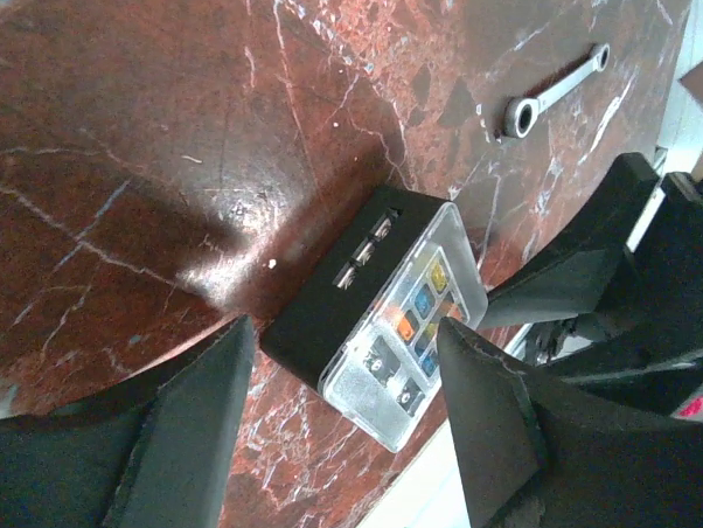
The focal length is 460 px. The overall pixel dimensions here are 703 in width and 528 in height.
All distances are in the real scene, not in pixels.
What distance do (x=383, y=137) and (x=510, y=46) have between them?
105mm

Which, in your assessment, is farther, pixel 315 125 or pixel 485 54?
pixel 485 54

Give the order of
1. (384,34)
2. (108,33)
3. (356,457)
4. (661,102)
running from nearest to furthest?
(108,33), (384,34), (356,457), (661,102)

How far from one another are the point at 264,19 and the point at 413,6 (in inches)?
2.78

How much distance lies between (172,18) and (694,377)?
0.716ft

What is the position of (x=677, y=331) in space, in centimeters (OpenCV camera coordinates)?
(12.2, 2.5, 17.0)

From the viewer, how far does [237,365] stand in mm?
124

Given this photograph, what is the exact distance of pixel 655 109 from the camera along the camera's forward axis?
19.45 inches

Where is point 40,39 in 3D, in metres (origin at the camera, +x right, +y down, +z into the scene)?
(-0.066, -0.047, 0.095)

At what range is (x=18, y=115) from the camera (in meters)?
0.096

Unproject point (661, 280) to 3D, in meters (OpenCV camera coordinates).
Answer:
(0.138, 0.008, 0.202)

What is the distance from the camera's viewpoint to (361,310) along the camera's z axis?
0.160 metres

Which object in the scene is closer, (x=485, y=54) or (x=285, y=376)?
(x=285, y=376)

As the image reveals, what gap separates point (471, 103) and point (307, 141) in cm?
10.7

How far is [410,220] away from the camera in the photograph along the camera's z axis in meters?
0.174

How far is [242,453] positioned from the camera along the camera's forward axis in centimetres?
18.2

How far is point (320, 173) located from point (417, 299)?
0.060 metres

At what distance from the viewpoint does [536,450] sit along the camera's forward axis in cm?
7.1

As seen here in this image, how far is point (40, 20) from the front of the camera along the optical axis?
9.4 centimetres

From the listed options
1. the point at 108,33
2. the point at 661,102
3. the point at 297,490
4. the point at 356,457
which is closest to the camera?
the point at 108,33

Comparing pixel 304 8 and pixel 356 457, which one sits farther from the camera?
pixel 356 457

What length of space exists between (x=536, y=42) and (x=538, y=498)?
0.253 metres

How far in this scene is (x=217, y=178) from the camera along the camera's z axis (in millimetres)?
136
